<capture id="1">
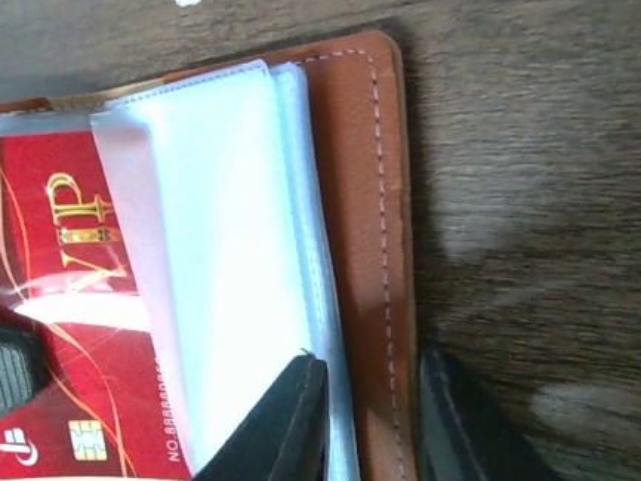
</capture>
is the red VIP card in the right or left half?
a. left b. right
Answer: a. left
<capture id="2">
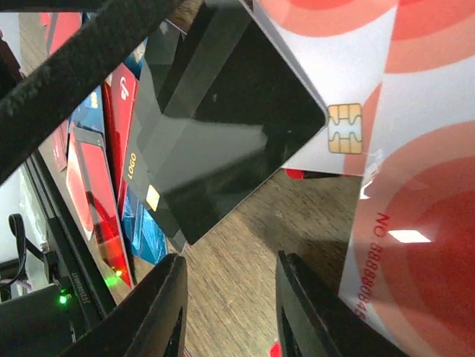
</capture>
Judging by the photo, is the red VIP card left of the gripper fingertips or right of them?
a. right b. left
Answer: b. left
